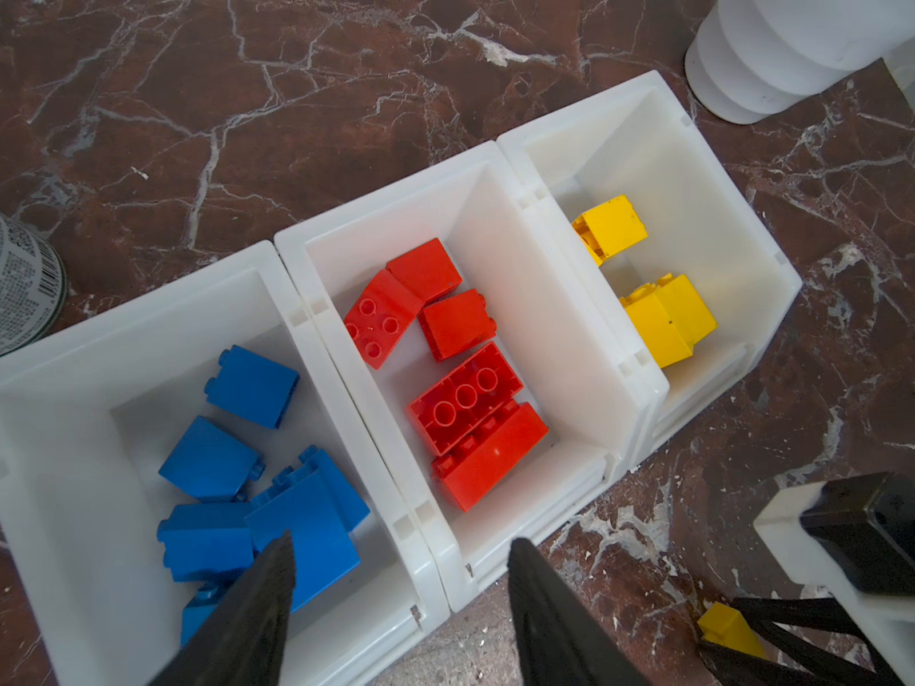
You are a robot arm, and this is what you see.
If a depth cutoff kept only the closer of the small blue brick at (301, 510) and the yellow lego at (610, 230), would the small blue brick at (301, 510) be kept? yes
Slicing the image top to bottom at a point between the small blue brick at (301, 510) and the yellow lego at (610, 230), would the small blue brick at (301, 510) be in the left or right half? left
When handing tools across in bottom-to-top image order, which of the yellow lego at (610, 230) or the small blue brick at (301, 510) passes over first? the small blue brick
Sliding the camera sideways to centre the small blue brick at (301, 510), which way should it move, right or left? left
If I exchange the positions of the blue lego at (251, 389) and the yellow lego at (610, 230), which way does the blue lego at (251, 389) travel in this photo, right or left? right
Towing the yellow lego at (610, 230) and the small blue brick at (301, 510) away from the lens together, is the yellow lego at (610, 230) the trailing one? no
